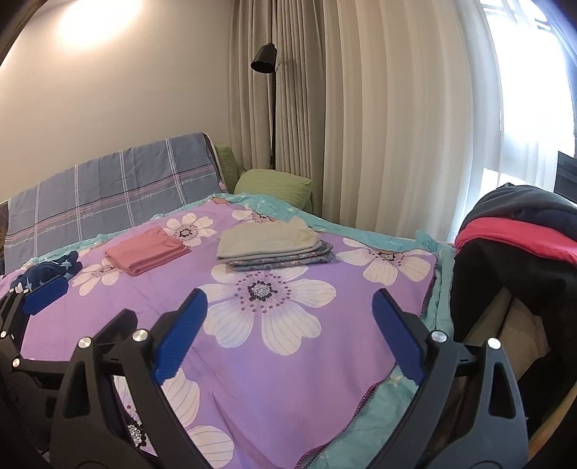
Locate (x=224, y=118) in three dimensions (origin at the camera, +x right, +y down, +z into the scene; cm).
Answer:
(-50.9, -86.8, 154.3)

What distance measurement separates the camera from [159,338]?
0.224 feet

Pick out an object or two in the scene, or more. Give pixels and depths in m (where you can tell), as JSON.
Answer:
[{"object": "purple flowered bedspread", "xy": [299, 378], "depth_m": 0.227}, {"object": "crumpled navy star-print garment", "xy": [48, 272]}, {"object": "folded pink garment", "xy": [146, 253], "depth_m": 0.511}]

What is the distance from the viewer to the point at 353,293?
1.204 feet

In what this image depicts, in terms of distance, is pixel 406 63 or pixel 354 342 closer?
pixel 354 342

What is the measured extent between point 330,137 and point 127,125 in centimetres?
128.5

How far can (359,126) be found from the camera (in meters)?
0.925

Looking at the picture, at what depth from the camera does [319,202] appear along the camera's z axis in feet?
3.835

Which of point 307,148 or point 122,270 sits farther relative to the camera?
point 307,148

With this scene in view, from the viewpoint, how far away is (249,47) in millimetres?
1131

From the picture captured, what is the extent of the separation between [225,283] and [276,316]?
12.2cm

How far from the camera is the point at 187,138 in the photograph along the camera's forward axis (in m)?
1.237

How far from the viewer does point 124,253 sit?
19.69 inches

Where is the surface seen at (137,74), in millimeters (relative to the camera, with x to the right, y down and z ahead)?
(-1030, -1051, 960)

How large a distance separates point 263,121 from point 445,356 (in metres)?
1.470

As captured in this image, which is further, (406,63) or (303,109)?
(303,109)

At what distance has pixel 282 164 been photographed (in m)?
1.274

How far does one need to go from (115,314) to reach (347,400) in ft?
1.369
